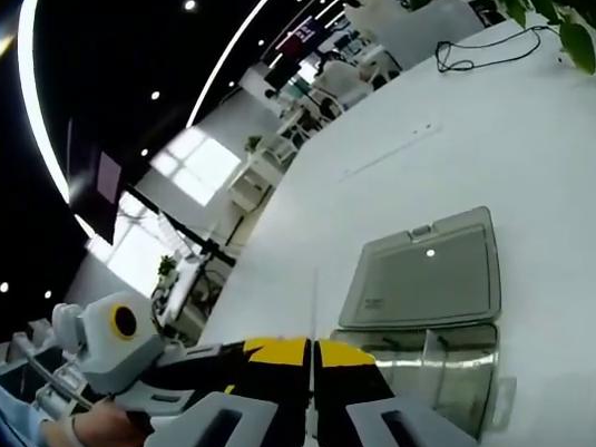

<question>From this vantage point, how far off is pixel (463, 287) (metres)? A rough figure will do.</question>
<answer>0.16m.</answer>
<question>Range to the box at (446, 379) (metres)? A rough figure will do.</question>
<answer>Roughly 0.13m.</answer>
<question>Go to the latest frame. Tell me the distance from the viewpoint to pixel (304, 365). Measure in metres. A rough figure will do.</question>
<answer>The depth is 0.08m.</answer>
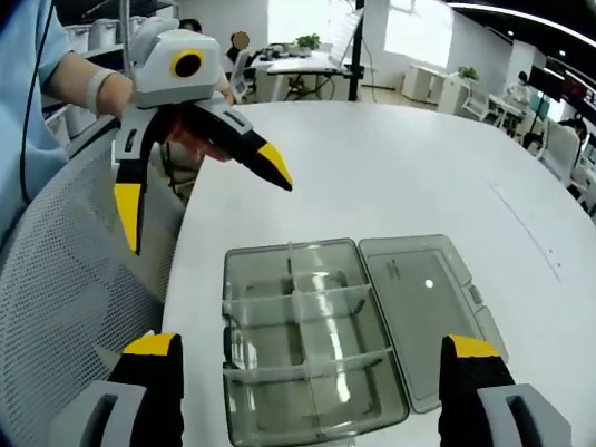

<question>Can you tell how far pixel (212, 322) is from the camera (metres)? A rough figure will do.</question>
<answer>The depth is 0.20m.</answer>
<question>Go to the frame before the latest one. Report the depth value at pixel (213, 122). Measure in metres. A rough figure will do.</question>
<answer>Its depth is about 5.20m.</answer>
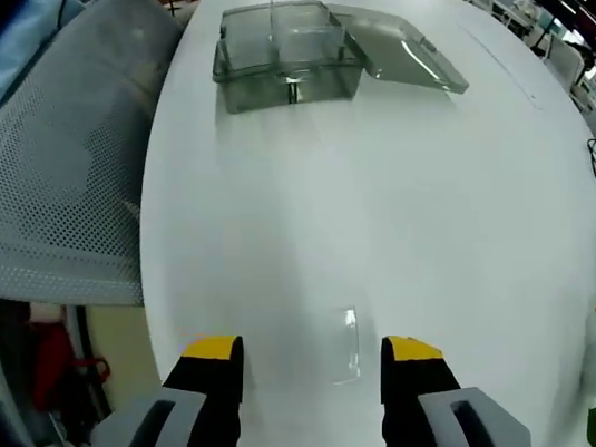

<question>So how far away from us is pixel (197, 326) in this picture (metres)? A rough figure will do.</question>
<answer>Estimated at 0.13m.</answer>
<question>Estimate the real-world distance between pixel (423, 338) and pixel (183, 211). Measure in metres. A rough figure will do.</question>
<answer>Around 0.18m, point to point.</answer>
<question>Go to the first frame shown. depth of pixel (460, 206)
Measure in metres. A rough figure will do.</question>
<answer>0.23m or so.</answer>
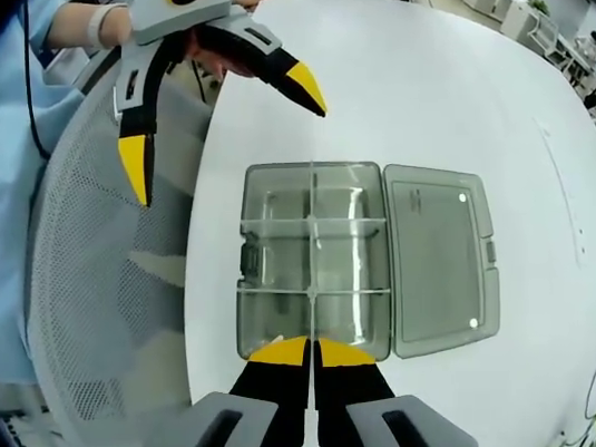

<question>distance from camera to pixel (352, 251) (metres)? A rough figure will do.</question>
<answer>Approximately 0.21m.</answer>
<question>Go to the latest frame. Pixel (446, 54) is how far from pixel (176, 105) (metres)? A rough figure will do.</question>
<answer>The distance is about 0.47m.</answer>
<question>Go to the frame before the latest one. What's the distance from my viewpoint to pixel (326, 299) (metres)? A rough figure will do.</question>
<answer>Depth: 0.13m.</answer>
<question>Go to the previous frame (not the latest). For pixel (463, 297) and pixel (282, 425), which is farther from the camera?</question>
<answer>Pixel (463, 297), it's more distant.</answer>
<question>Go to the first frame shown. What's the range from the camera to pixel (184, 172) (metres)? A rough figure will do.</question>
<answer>I'd say 4.65m.</answer>
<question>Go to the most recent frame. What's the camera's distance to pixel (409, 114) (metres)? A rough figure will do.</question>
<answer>Looks like 0.25m.</answer>
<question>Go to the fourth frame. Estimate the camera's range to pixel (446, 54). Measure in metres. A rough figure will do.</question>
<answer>Approximately 0.30m.</answer>
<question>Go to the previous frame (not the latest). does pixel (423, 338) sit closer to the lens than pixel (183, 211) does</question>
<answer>Yes.</answer>
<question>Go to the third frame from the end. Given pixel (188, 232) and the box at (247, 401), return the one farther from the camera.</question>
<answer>Pixel (188, 232).</answer>
